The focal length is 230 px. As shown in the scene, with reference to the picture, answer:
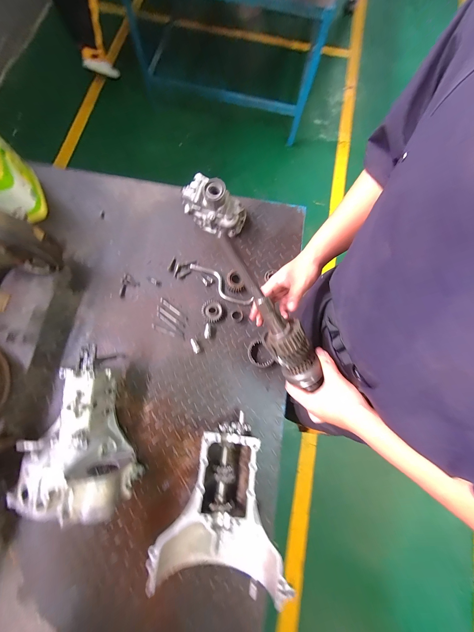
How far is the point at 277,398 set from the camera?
2.267ft

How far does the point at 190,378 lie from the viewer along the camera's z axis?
684 mm

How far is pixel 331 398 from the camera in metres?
0.371

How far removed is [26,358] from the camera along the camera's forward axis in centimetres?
70.1

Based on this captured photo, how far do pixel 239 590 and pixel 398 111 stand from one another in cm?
102.9

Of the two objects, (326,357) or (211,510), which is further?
(211,510)

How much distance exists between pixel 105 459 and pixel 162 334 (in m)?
0.345

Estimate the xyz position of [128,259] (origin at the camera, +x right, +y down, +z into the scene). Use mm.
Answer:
(-366, -193, 776)

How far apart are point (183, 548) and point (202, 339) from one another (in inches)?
20.38

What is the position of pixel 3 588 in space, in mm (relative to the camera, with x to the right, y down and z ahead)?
(-558, 651, 548)

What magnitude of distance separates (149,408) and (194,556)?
0.363 metres

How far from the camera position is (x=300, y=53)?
6.050ft

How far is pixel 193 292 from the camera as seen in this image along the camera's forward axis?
2.476ft

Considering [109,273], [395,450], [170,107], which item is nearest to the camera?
[395,450]

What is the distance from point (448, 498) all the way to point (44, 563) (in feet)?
2.767

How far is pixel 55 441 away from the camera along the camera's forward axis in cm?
55.0

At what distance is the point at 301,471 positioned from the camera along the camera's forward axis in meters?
1.253

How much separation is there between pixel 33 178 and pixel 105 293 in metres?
0.426

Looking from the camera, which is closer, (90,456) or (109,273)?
(90,456)

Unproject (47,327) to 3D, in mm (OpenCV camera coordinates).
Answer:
(-560, 35, 677)

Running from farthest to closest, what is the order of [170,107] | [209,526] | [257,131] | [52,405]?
1. [257,131]
2. [170,107]
3. [52,405]
4. [209,526]

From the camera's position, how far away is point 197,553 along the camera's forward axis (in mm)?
557

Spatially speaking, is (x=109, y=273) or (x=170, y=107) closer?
(x=109, y=273)
